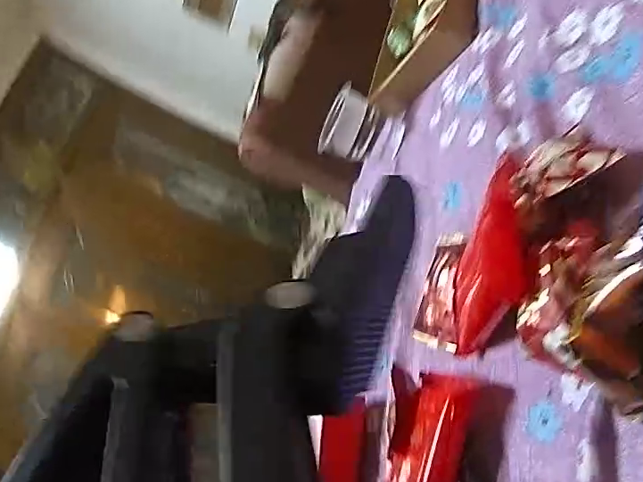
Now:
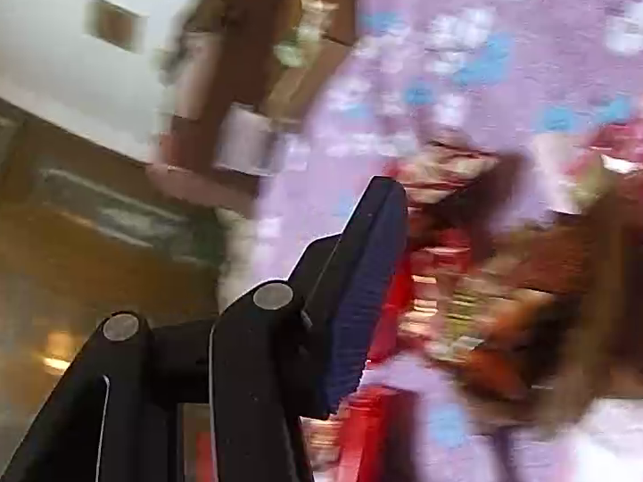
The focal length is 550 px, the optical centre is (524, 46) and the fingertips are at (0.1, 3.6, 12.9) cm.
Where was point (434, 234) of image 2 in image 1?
[561, 226]
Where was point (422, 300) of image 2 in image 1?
[542, 291]
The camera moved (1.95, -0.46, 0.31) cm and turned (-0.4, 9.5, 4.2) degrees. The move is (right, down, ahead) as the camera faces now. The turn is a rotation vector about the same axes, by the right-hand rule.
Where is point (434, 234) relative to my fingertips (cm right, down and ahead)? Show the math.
In image 1: (561, 226)
Lens distortion: too large to triangulate
Depth by eye ≈ 21.7 cm
Right of the camera ≈ -3.7 cm
Down from the camera ≈ 7.8 cm
From the fingertips = (right, down, depth) − fingertips = (-3.7, 7.8, 21.7) − (0.1, 3.6, 12.9) = (-3.8, 4.2, 8.8) cm
Between the fingers? no
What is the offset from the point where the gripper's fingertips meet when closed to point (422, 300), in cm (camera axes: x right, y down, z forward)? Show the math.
In image 1: (542, 291)
Lens distortion: too large to triangulate
Depth by eye ≈ 20.0 cm
Right of the camera ≈ -4.1 cm
Down from the camera ≈ 10.1 cm
From the fingertips = (right, down, depth) − fingertips = (-4.1, 10.1, 20.0) − (0.1, 3.6, 12.9) = (-4.2, 6.5, 7.1) cm
Between the fingers? no
